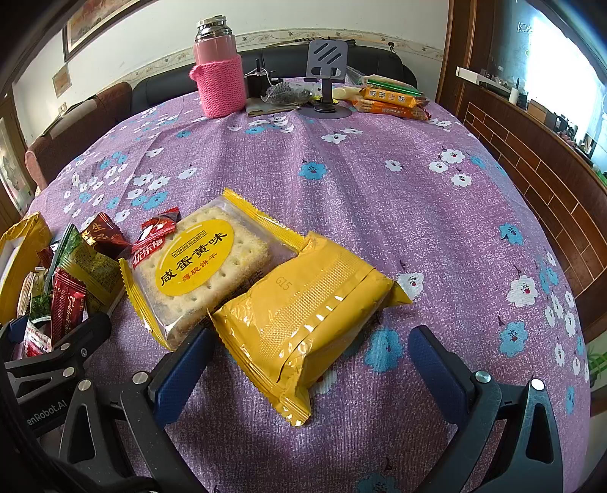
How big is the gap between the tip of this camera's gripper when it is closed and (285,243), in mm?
49

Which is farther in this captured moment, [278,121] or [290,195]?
[278,121]

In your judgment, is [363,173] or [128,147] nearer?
[363,173]

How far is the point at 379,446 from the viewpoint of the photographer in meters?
0.076

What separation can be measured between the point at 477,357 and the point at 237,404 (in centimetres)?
12.6

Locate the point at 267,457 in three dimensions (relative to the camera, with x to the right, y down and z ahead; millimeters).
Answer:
(-19, 87, 75)

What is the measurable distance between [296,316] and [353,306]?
2.2cm

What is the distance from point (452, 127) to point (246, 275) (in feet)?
1.172

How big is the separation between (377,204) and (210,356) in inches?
5.88

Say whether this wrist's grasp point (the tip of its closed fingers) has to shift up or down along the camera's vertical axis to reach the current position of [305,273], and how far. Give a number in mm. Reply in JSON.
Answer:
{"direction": "up", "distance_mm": 31}

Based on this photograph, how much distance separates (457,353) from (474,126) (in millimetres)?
1170

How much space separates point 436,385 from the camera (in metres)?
0.073

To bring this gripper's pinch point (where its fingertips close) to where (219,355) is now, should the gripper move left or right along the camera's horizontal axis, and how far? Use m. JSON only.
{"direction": "left", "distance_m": 0.047}

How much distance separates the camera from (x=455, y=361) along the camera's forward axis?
0.232 ft

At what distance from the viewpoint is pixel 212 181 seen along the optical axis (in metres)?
0.187

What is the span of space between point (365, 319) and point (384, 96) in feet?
1.090

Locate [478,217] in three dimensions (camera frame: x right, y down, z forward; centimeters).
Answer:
(13.8, -3.6, 15.2)

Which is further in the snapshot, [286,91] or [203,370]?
[286,91]

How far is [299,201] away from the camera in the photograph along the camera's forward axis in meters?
0.155

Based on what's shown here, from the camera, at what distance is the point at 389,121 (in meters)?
0.259

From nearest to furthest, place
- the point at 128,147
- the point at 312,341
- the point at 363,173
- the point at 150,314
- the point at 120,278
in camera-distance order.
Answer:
the point at 312,341
the point at 150,314
the point at 120,278
the point at 363,173
the point at 128,147

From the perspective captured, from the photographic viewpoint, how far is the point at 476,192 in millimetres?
165

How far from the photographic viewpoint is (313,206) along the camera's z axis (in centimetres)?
15.4

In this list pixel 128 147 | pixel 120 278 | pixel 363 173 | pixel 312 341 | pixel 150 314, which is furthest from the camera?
pixel 128 147

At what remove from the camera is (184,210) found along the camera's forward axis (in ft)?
0.555

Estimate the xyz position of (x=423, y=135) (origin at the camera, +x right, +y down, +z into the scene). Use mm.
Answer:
(131, -146, 219)

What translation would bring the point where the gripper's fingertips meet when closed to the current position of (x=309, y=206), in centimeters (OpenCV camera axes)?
(-0.1, -7.3, 2.4)
